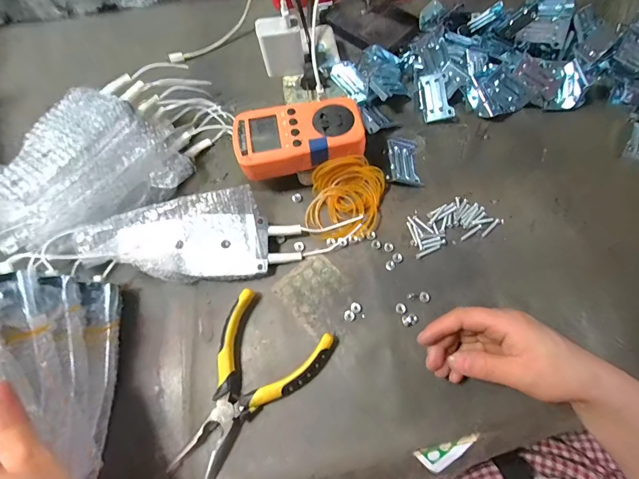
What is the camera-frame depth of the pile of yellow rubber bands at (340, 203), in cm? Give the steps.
Edges: (344, 156), (344, 237)
Physical size parallel to the image plane ≈ 8.5 cm
Apparent size = 237 − 156 = 81 px
Focal length ≈ 360 px
Distance from the camera = focal length × physical size / apparent size = 360 × 8.5 / 81 = 37.8 cm
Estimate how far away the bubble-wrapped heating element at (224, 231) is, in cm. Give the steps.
Edges: (46, 254), (363, 217)
Physical size parallel to the image plane ≈ 30.9 cm
Apparent size = √((363 − 46)² + (254 − 217)²) = 319 px
Distance from the camera = focal length × physical size / apparent size = 360 × 30.9 / 319 = 34.9 cm
